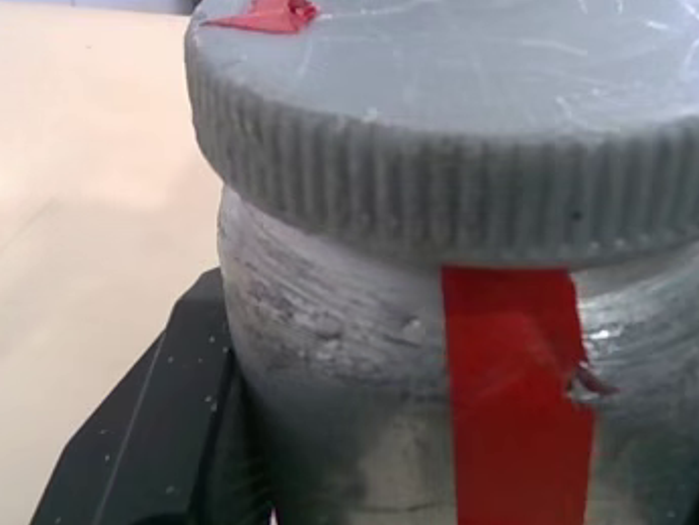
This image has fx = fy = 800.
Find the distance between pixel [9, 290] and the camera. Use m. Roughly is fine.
approximately 0.38 m
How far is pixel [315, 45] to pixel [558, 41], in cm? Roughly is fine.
approximately 2 cm
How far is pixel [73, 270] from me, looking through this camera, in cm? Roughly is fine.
approximately 39 cm
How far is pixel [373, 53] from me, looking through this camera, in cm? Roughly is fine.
approximately 6 cm
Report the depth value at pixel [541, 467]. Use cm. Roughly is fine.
approximately 6 cm
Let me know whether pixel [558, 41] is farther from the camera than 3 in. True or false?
false
